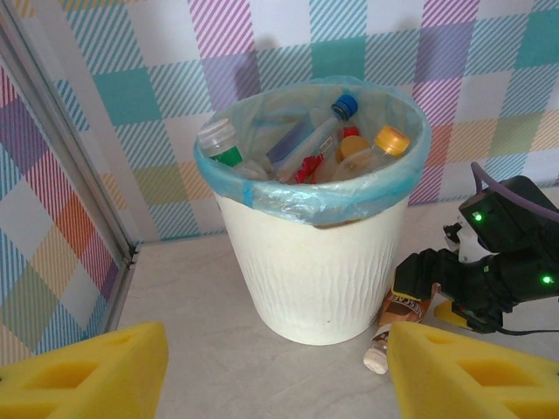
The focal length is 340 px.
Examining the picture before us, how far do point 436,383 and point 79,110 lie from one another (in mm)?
648

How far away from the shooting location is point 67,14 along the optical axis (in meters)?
0.484

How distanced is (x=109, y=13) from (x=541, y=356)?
76.3 centimetres

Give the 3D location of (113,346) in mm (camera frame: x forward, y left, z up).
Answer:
(75, 35, -30)

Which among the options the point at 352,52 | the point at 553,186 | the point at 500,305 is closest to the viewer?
the point at 500,305

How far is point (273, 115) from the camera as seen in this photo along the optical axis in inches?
20.40

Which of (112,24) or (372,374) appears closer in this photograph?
(372,374)

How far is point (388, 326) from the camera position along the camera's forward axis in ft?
1.528

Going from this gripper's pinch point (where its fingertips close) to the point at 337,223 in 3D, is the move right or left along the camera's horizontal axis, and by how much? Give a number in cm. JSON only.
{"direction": "right", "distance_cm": 6.0}

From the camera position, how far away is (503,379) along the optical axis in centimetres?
6.9

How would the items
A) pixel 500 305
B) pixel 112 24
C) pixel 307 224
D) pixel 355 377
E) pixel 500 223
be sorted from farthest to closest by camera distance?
pixel 112 24, pixel 355 377, pixel 500 305, pixel 500 223, pixel 307 224

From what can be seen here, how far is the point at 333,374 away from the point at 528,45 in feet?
2.014

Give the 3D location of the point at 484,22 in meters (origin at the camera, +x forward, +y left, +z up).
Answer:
(0.538, -0.333, 0.299)

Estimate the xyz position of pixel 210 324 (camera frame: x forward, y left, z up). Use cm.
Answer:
(55.0, 10.4, -18.3)

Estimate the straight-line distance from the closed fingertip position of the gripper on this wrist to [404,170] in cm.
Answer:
26.9

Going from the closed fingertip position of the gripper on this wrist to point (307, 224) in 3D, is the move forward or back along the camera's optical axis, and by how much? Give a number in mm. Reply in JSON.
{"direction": "forward", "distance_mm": 222}

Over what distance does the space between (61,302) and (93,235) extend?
0.156 m

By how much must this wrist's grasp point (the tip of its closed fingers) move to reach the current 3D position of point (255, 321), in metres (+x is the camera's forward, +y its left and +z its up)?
(0.453, 0.031, -0.142)

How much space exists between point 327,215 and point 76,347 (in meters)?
0.257

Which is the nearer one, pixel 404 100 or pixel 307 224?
pixel 307 224

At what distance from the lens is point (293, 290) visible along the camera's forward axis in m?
0.415

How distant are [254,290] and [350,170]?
0.224m

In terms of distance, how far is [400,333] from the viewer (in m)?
0.084

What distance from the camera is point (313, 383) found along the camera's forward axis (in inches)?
18.10

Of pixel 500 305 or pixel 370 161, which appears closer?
pixel 370 161

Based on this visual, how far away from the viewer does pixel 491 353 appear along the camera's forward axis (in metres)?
0.070

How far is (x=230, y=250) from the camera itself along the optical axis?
0.678 meters
